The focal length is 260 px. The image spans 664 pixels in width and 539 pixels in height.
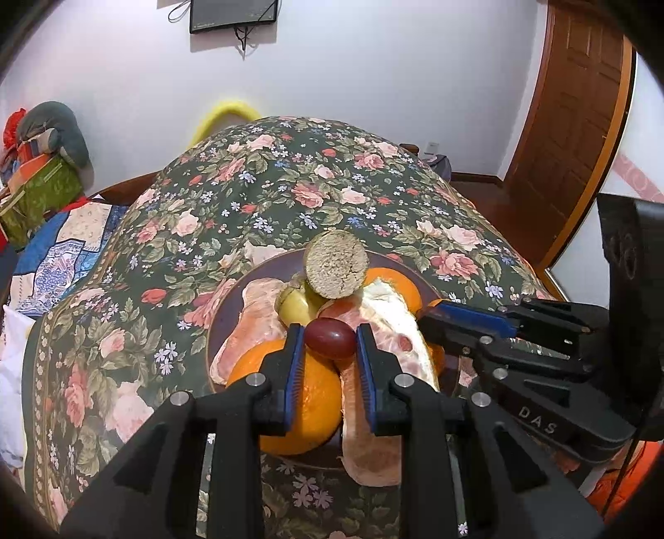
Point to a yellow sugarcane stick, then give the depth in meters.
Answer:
[335,270], 0.128 meters

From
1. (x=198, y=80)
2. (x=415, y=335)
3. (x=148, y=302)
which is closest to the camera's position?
(x=415, y=335)

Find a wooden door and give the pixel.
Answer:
(572, 125)

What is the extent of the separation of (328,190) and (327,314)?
0.270 m

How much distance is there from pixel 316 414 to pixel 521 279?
0.308 m

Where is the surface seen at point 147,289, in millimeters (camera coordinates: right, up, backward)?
(-192, -23, -214)

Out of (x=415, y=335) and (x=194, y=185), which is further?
(x=194, y=185)

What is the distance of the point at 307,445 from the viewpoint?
10.7 cm

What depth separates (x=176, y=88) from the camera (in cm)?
83.2

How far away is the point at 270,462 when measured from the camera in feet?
0.407

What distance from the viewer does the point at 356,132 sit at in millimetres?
512

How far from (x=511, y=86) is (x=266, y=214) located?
2134 millimetres

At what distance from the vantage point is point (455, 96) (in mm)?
1253

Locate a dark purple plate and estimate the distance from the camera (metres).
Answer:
(232,299), 0.201 metres

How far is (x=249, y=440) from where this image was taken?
0.053 meters

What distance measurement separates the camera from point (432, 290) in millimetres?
215

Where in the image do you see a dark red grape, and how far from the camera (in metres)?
(330, 343), 0.114 metres

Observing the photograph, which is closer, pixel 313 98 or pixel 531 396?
pixel 531 396

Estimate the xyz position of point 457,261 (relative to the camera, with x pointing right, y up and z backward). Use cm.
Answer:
(14.8, 0.7, -27.8)

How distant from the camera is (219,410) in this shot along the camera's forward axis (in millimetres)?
63

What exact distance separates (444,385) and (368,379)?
4.30 inches
